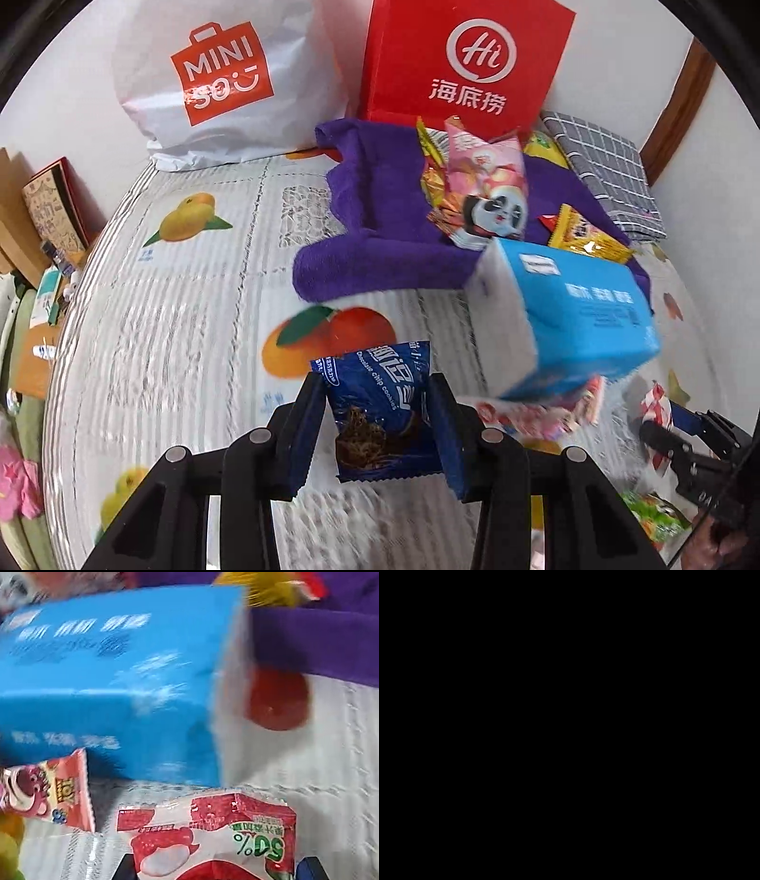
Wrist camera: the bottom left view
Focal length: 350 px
1. the depth at the blue tissue pack located at column 113, row 689 in m? Number only.
0.130
2. Depth order question: does the spot at pixel column 100, row 778 come after the spot at pixel column 153, row 637 going away from the camera? Answer yes or no.
yes
3. Work out how far the towel located at column 327, row 616 is from the camera's viewpoint. In m, please. Number only.
0.174
4. Can you tell me which is farther away, the spot at pixel column 375, row 738 or the spot at pixel column 282, row 667?
spot at pixel column 282, row 667
5. Which object lies further away from the lens, the spot at pixel column 17, row 720 or the spot at pixel column 147, row 833?
spot at pixel column 17, row 720
6. I need to know if the pink bear pack located at column 27, row 790 is closer than 0.21 metres to the camera. Answer yes or no.
yes
